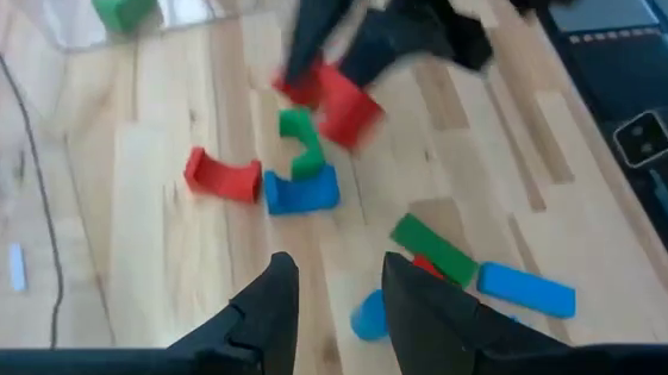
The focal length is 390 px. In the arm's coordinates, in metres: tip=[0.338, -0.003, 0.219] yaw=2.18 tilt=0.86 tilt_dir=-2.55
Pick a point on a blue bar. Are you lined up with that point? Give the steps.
Blue bar: pixel (526, 286)
Going straight down, the gripper lands at: (314, 367)
Gap right in the picture ≈ 0.176 m
Gap up in the picture ≈ 0.060 m
Picture right, in the arm's axes = (cos(yaw), sin(yaw)) = (cos(2.18), sin(2.18)) = (-0.572, 0.820)
Picture up, in the arm's axes = (-sin(yaw), cos(yaw)) = (-0.820, -0.572)
Move = gap right × picture right + gap up × picture up = 0.176 × (-0.572, 0.820) + 0.060 × (-0.820, -0.572) = (-0.150, 0.110) m
Goal = tip + move = (0.338, -0.003) + (-0.150, 0.110) = (0.188, 0.107) m
Length of the move = √((-0.150)² + 0.110²) = 0.186 m
Lined up (within 0.02 m)? 0.186 ≥ 0.02, so no
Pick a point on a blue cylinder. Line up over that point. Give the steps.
Blue cylinder: pixel (369, 317)
Going straight down, the gripper lands at: (314, 367)
Gap right in the picture ≈ 0.039 m
Gap up in the picture ≈ 0.030 m
Picture right, in the arm's axes = (cos(yaw), sin(yaw)) = (cos(2.18), sin(2.18)) = (-0.572, 0.820)
Picture up, in the arm's axes = (-sin(yaw), cos(yaw)) = (-0.820, -0.572)
Move = gap right × picture right + gap up × picture up = 0.039 × (-0.572, 0.820) + 0.030 × (-0.820, -0.572) = (-0.047, 0.015) m
Goal = tip + move = (0.338, -0.003) + (-0.047, 0.015) = (0.291, 0.012) m
Length of the move = √((-0.047)² + 0.015²) = 0.049 m
Lined up to begin with (within 0.02 m)? 0.049 ≥ 0.02, so no
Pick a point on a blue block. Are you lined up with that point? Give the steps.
Blue block: pixel (300, 193)
Going straight down, the gripper lands at: (314, 367)
Gap right in the picture ≈ -0.011 m
Gap up in the picture ≈ 0.140 m
Picture right, in the arm's axes = (cos(yaw), sin(yaw)) = (cos(2.18), sin(2.18)) = (-0.572, 0.820)
Picture up, in the arm's axes = (-sin(yaw), cos(yaw)) = (-0.820, -0.572)
Move = gap right × picture right + gap up × picture up = -0.011 × (-0.572, 0.820) + 0.140 × (-0.820, -0.572) = (-0.109, -0.089) m
Goal = tip + move = (0.338, -0.003) + (-0.109, -0.089) = (0.229, -0.092) m
Length of the move = √((-0.109)² + (-0.089)²) = 0.141 m
Lined up (within 0.02 m)? 0.141 ≥ 0.02, so no
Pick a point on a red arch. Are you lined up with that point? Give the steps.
Red arch: pixel (222, 177)
Going straight down, the gripper lands at: (314, 367)
Gap right in the picture ≈ -0.081 m
Gap up in the picture ≈ 0.154 m
Picture right, in the arm's axes = (cos(yaw), sin(yaw)) = (cos(2.18), sin(2.18)) = (-0.572, 0.820)
Picture up, in the arm's axes = (-sin(yaw), cos(yaw)) = (-0.820, -0.572)
Move = gap right × picture right + gap up × picture up = -0.081 × (-0.572, 0.820) + 0.154 × (-0.820, -0.572) = (-0.080, -0.155) m
Goal = tip + move = (0.338, -0.003) + (-0.080, -0.155) = (0.258, -0.158) m
Length of the move = √((-0.080)² + (-0.155)²) = 0.174 m
Lined up (within 0.02 m)? 0.174 ≥ 0.02, so no
